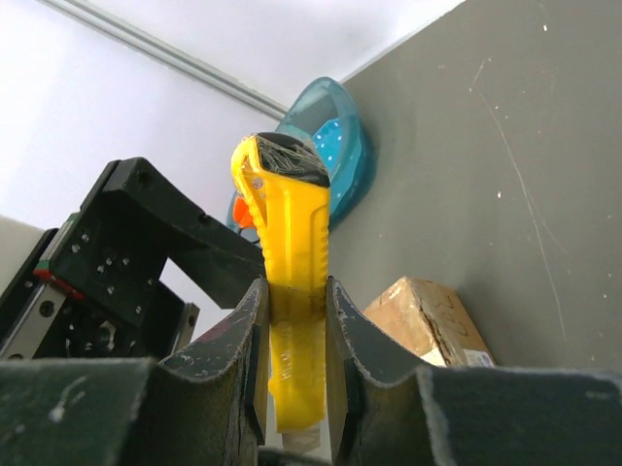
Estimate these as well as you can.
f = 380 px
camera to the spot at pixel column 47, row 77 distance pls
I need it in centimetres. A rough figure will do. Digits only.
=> 66
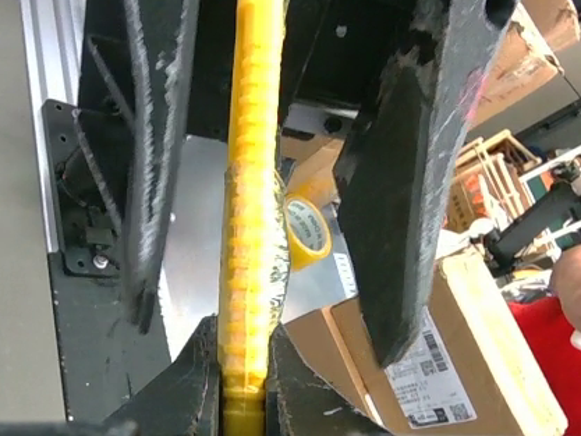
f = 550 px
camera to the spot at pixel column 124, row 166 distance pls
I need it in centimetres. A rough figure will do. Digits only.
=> 14
